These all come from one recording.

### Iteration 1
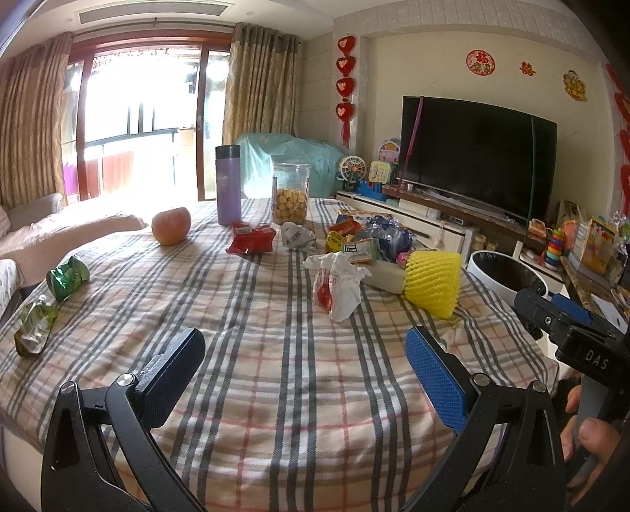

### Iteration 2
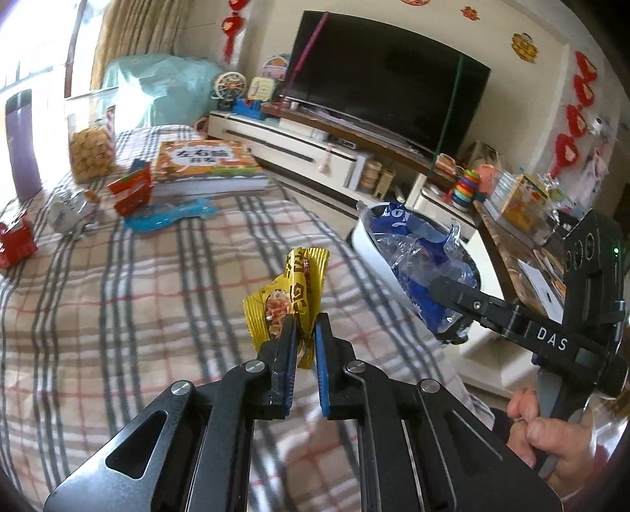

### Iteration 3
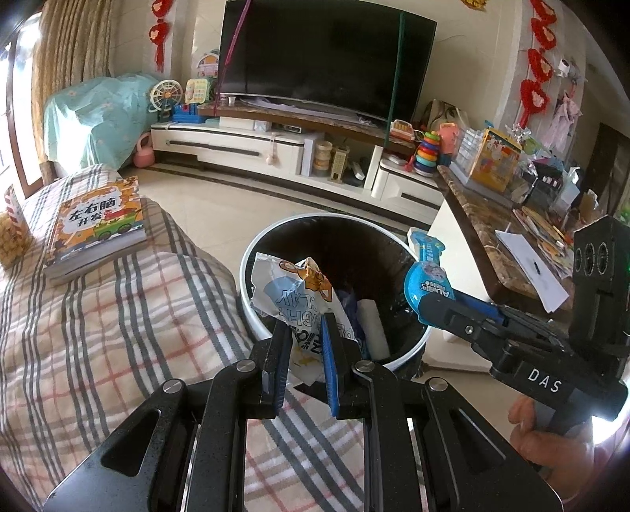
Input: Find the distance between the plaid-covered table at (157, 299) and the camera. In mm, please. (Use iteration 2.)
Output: Approx. 171 millimetres
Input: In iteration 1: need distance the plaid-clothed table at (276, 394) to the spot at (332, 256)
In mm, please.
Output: Approx. 176 millimetres
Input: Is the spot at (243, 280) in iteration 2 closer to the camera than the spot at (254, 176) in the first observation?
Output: Yes
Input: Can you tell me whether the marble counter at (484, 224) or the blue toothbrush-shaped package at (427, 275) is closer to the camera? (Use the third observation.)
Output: The blue toothbrush-shaped package
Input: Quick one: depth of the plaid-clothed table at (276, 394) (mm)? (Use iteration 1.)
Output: Approx. 191 millimetres
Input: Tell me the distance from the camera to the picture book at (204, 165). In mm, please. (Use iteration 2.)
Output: Approx. 315 millimetres
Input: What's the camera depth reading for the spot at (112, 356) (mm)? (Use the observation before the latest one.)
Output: Approx. 127 millimetres
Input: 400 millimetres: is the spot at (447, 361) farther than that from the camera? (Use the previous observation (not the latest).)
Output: No
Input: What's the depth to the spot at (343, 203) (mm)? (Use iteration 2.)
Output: Approx. 1452 millimetres
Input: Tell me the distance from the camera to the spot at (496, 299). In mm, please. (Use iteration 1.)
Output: Approx. 303 millimetres
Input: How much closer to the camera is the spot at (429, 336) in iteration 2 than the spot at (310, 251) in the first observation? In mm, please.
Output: 256 millimetres
